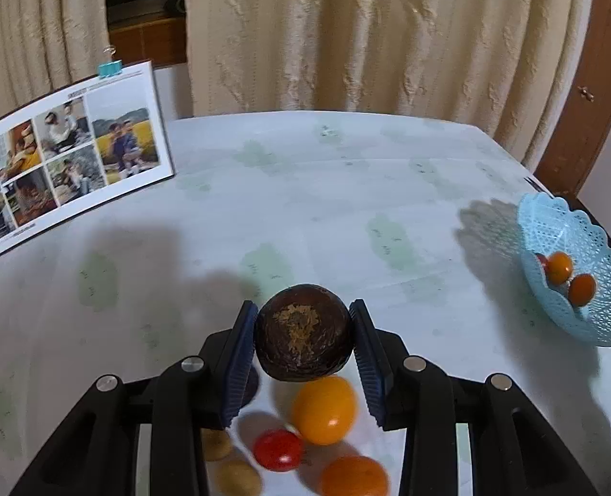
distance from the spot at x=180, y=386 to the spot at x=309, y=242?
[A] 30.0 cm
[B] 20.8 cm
B

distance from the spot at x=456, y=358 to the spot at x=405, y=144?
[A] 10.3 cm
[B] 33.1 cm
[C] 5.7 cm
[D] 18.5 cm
B

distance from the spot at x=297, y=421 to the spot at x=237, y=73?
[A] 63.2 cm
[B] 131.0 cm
A

